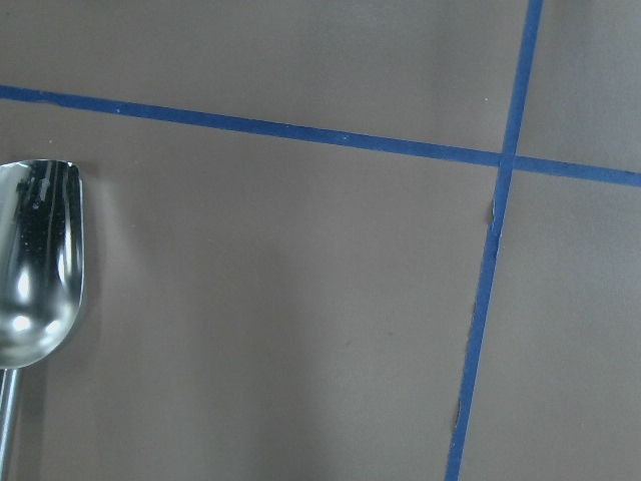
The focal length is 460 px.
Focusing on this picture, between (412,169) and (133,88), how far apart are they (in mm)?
215

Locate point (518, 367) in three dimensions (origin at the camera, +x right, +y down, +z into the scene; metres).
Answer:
(0.148, 0.097, 0.349)

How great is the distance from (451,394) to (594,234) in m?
0.159

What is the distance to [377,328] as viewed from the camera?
35.1 centimetres

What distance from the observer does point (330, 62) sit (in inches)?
13.27

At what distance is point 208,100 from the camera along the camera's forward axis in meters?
0.342

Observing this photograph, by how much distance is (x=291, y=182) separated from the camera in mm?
345

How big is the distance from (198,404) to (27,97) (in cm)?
26.7

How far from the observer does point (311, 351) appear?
0.354 metres

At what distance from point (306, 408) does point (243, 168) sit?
18.9 cm

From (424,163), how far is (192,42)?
19.2cm

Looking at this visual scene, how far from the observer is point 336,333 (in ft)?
1.157

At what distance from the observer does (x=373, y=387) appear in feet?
1.163

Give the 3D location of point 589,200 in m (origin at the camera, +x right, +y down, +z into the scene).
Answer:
(0.195, -0.028, 0.338)

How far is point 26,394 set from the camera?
0.366m

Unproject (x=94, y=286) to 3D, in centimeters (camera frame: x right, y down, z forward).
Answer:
(-17.5, 3.6, 35.8)

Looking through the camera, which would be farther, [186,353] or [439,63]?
[186,353]

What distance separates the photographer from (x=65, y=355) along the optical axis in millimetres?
362

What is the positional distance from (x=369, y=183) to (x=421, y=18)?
0.405 feet
